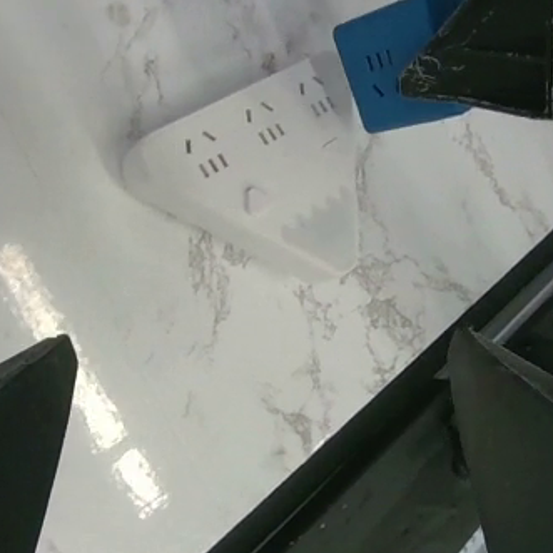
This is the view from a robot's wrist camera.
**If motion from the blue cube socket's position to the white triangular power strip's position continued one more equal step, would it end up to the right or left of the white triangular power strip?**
Left

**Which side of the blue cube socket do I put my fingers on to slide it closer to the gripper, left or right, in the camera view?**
Right

